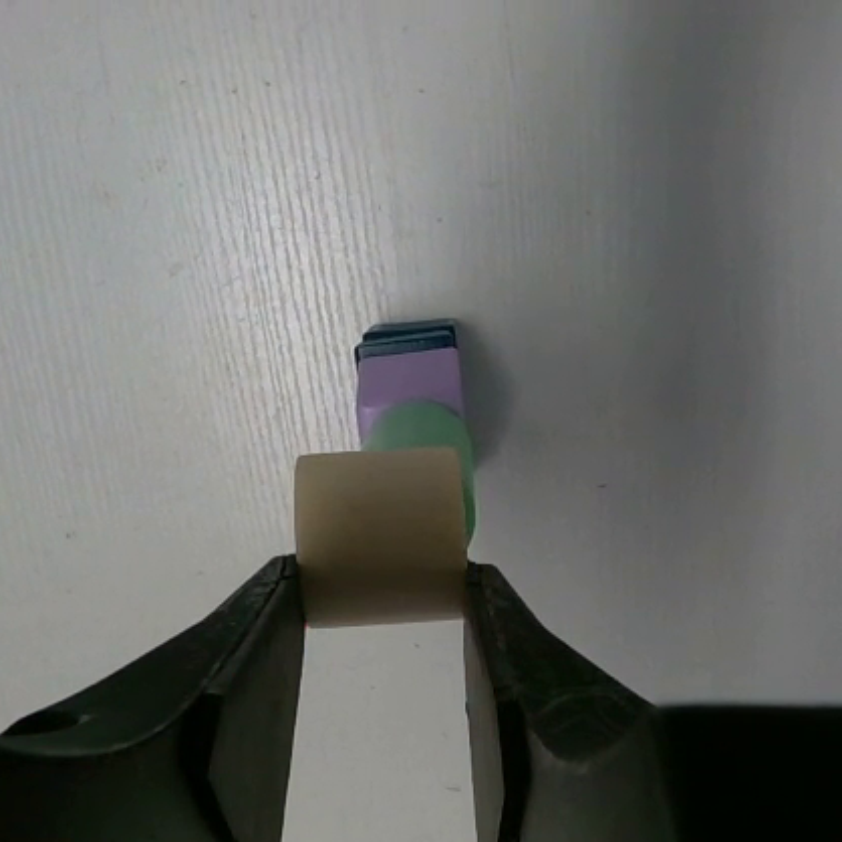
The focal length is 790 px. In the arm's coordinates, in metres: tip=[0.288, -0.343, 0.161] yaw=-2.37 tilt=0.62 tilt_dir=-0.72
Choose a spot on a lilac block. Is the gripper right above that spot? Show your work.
Lilac block: at (391, 381)
Spot straight below the gripper: (385, 580)
Error right in the image ≈ -0.007 m
Error up in the image ≈ 0.027 m
Image right, in the arm's axes = (cos(yaw), sin(yaw)) = (cos(-2.37), sin(-2.37)) = (-0.717, -0.697)
Image up, in the arm's axes = (-sin(yaw), cos(yaw)) = (0.697, -0.717)
Move = error right × image right + error up × image up = -0.007 × (-0.717, -0.697) + 0.027 × (0.697, -0.717) = (0.024, -0.014) m
New position = tip + move = (0.288, -0.343) + (0.024, -0.014) = (0.312, -0.357) m
Length of the move = √(0.024² + (-0.014)²) = 0.028 m
Lined up (within 0.02 m)? 0.028 ≥ 0.02, so no
